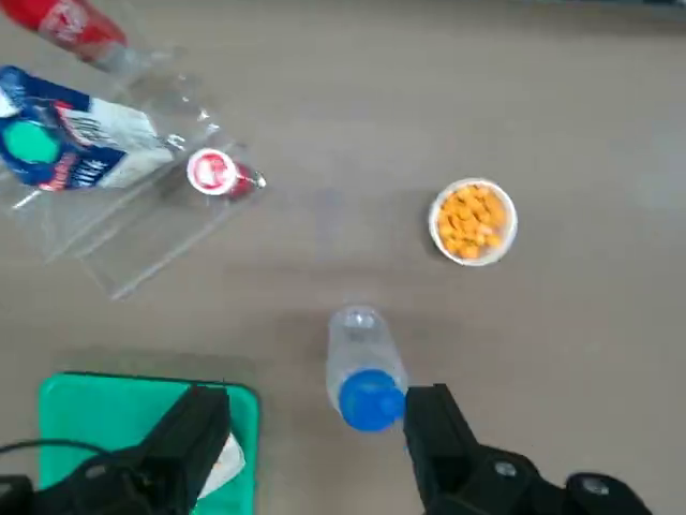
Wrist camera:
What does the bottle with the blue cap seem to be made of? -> It seems to be made of clear plastic.
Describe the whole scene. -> Two black gripper fingers reach in from the bottom edge, with a see-through bottle with a blue cap near the right one and a green tray under the left one. A small white bowl of orange pieces sits to the right. At the upper left, clear plastic holds or lies around a blue and white package, with red items nearby.
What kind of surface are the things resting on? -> A plain, smooth, greyish-brown surface
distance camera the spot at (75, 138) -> About 36 centimetres
